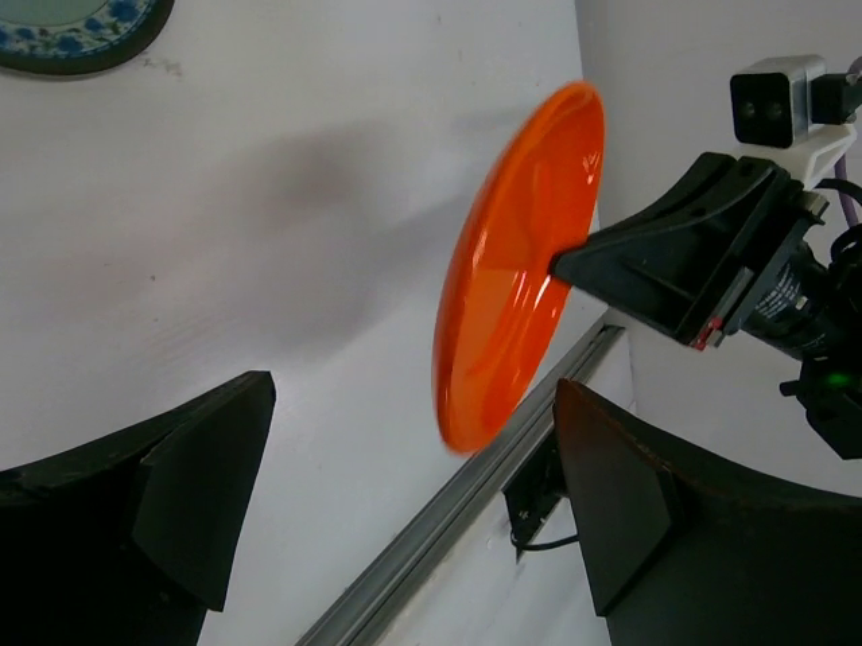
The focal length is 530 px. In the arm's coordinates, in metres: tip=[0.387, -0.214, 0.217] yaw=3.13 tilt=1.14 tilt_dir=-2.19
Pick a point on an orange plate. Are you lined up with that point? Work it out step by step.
Orange plate: at (501, 302)
Where the gripper would land, going straight down: (124, 347)
Error right in the image ≈ 0.105 m
Error up in the image ≈ 0.025 m
Image right, in the arm's axes = (cos(yaw), sin(yaw)) = (cos(3.13), sin(3.13)) = (-1.000, 0.012)
Image up, in the arm's axes = (-sin(yaw), cos(yaw)) = (-0.012, -1.000)
Move = error right · image right + error up · image up = 0.105 · (-1.000, 0.012) + 0.025 · (-0.012, -1.000) = (-0.105, -0.024) m
New position = tip + move = (0.387, -0.214) + (-0.105, -0.024) = (0.282, -0.238) m
Distance to move = √((-0.105)² + (-0.024)²) = 0.108 m
Lined up (within 0.02 m)? 0.108 ≥ 0.02, so no
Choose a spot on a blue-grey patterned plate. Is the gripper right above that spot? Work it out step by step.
Blue-grey patterned plate: at (49, 37)
Where the gripper would land, going straight down: (124, 347)
Error right in the image ≈ -0.035 m
Error up in the image ≈ 0.144 m
Image right, in the arm's axes = (cos(yaw), sin(yaw)) = (cos(3.13), sin(3.13)) = (-1.000, 0.012)
Image up, in the arm's axes = (-sin(yaw), cos(yaw)) = (-0.012, -1.000)
Move = error right · image right + error up · image up = -0.035 · (-1.000, 0.012) + 0.144 · (-0.012, -1.000) = (0.033, -0.144) m
New position = tip + move = (0.387, -0.214) + (0.033, -0.144) = (0.420, -0.358) m
Distance to move = √(0.033² + (-0.144)²) = 0.148 m
Lined up (within 0.02 m)? 0.148 ≥ 0.02, so no
